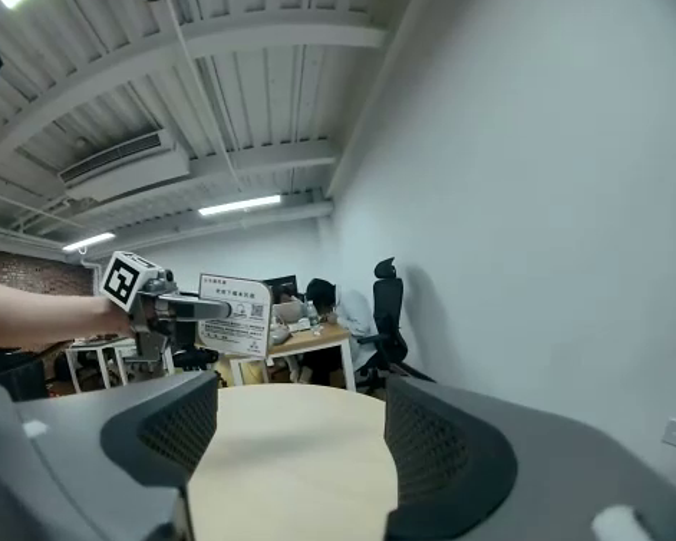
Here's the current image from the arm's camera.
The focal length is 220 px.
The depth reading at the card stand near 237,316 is 0.29 metres.
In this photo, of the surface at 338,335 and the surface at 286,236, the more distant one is the surface at 286,236.
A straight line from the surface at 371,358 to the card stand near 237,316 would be 1.39 metres long.
